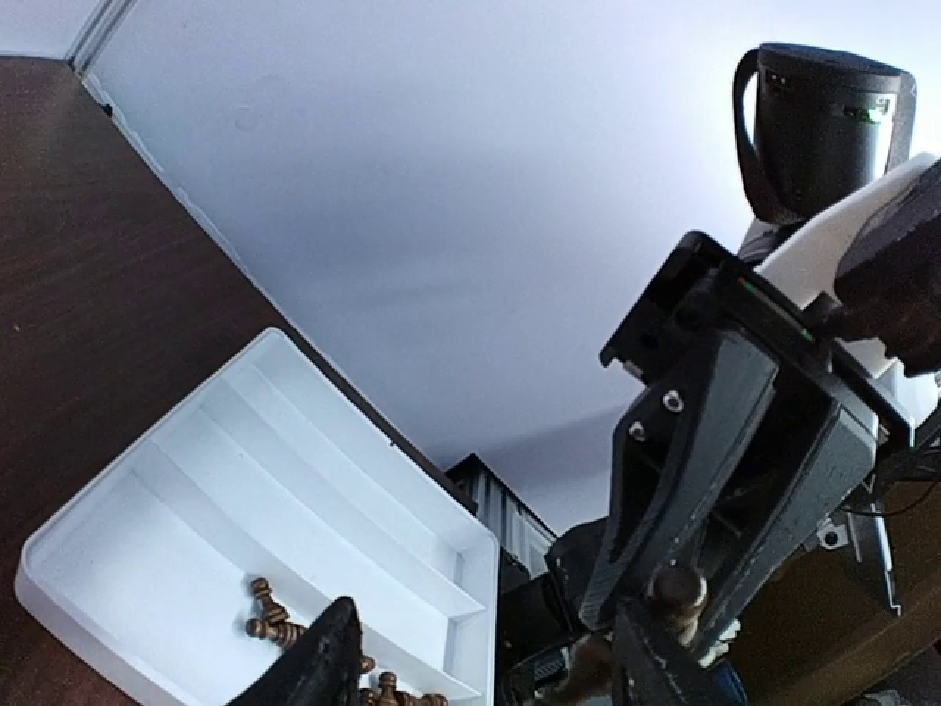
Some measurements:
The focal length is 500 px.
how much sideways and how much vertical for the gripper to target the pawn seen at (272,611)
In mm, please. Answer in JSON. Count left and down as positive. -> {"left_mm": 117, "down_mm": 130}
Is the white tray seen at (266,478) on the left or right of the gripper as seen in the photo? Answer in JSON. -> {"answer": "left"}
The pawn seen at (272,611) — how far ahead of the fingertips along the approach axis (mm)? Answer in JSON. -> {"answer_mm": 92}
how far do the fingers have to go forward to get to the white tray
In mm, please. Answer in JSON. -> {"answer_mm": 187}
